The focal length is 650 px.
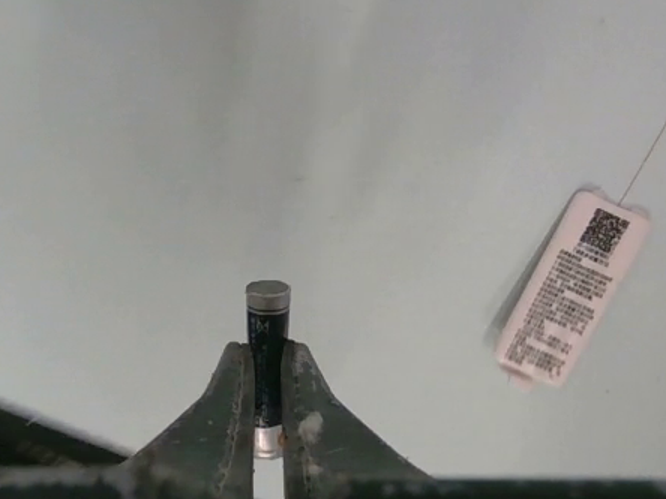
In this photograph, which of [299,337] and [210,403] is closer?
[210,403]

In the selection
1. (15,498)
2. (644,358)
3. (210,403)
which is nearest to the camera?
(15,498)

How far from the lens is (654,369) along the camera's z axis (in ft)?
0.678

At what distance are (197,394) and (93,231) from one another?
63 mm

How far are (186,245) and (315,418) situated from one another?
0.114 metres

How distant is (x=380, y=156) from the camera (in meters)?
0.192

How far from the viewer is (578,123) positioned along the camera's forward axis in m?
0.189

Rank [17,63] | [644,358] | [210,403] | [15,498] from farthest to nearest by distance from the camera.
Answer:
[644,358] > [17,63] > [210,403] > [15,498]

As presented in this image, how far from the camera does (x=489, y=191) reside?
0.194 m

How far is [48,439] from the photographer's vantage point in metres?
0.216

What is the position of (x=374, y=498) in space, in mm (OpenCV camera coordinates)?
(2, 13, 33)

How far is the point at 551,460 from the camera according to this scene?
21.5 cm

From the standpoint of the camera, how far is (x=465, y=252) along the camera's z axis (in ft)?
0.650

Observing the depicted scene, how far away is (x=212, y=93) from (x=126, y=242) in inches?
2.09

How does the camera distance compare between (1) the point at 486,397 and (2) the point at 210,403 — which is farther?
(1) the point at 486,397

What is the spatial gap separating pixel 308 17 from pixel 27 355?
5.55 inches

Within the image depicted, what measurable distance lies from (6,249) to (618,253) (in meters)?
0.188

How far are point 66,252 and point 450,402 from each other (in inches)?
5.21

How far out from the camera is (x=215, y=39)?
0.184 metres

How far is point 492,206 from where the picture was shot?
195mm

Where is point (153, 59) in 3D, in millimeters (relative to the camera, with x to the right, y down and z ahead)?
(-52, -55, 185)

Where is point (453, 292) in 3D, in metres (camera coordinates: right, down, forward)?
(0.036, 0.014, 0.201)
